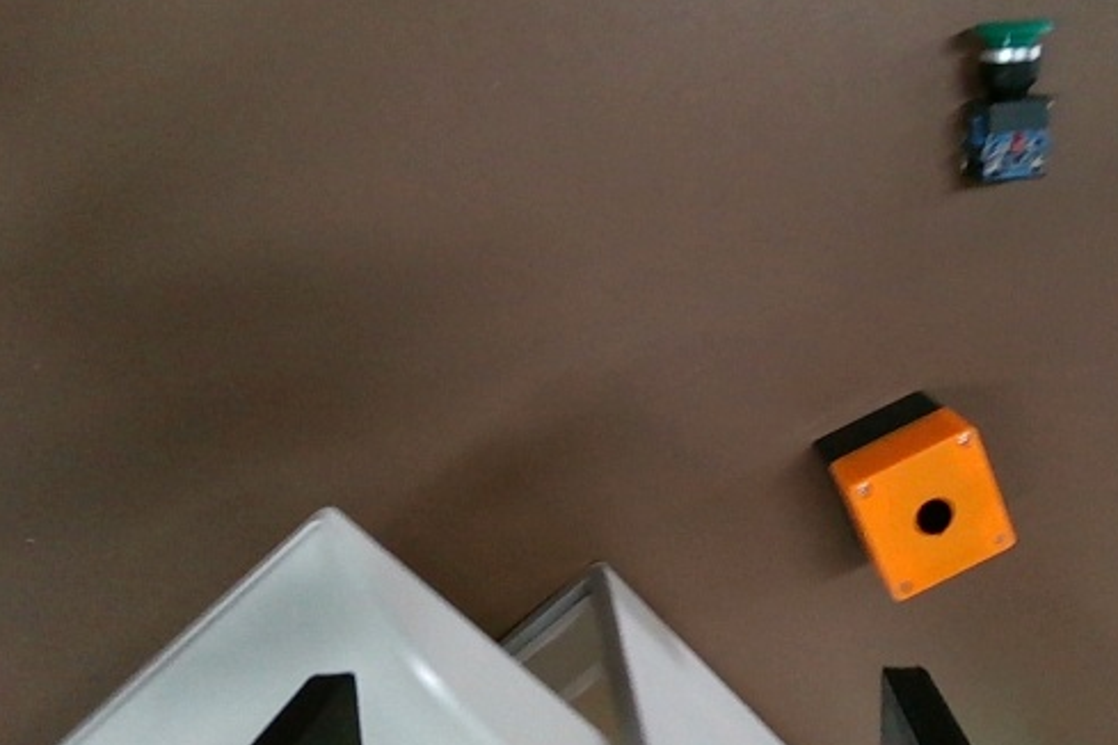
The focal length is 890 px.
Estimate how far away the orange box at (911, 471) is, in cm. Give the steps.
True size: about 9.7 cm
Opposite edges: (881, 410), (962, 571)
Size in the image = sqrt((962 - 881)^2 + (571 - 410)^2) = 180 px
Distance = focal length * true size / size in the image = 890 * 9.7 / 180 = 48.0 cm
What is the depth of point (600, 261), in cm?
46.1
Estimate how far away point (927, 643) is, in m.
0.56
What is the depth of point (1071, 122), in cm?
47.6
